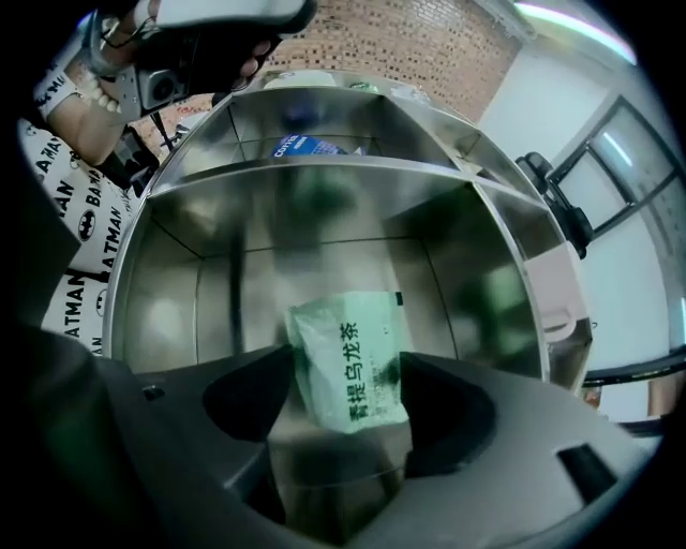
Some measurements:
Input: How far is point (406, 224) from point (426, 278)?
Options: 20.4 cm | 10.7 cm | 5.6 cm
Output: 5.6 cm
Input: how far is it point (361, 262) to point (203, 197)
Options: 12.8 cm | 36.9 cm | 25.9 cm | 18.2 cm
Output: 12.8 cm
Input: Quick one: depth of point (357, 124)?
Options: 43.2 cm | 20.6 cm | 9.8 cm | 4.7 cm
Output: 20.6 cm
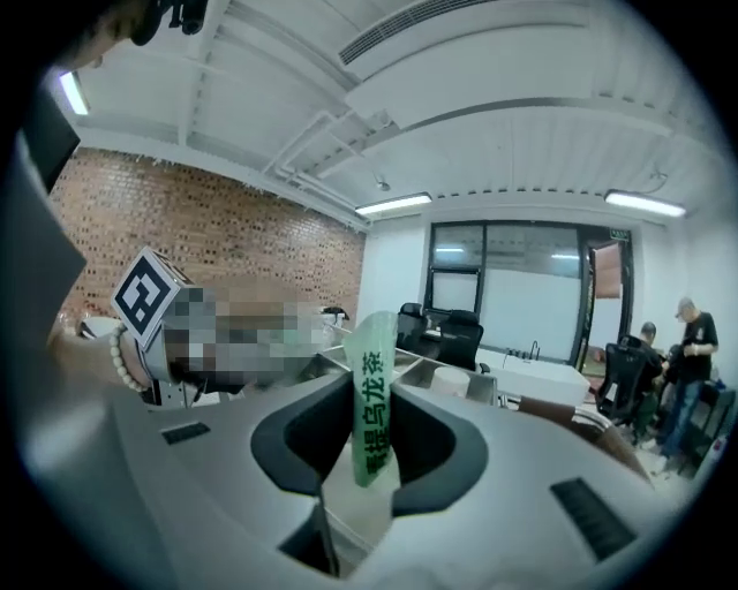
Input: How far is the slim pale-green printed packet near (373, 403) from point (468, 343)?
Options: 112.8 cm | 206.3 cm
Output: 206.3 cm
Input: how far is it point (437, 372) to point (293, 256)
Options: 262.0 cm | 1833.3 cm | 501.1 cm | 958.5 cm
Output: 262.0 cm
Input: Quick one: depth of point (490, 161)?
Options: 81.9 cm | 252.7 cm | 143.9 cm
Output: 143.9 cm
